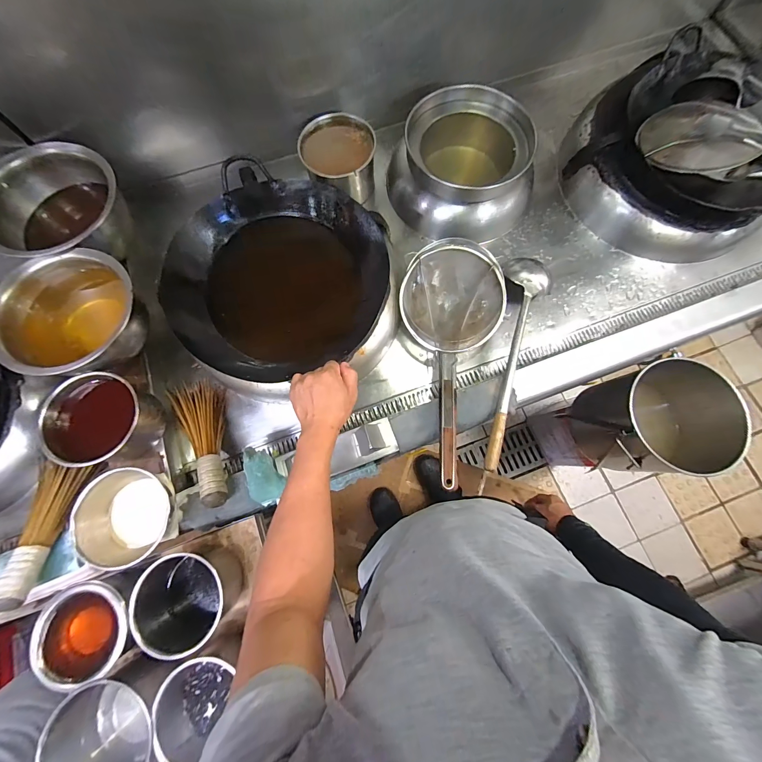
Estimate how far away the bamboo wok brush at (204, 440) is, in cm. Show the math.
Opposite edges: (186, 385), (222, 505)
True size across the view ≈ 27.5 cm
Size in pixels = √((222 - 186)² + (505 - 385)²) = 125 px
Focal length ≈ 320 px
Depth = focal length · true size / size in pixels = 320 · 27.5 / 125 = 70.4 cm
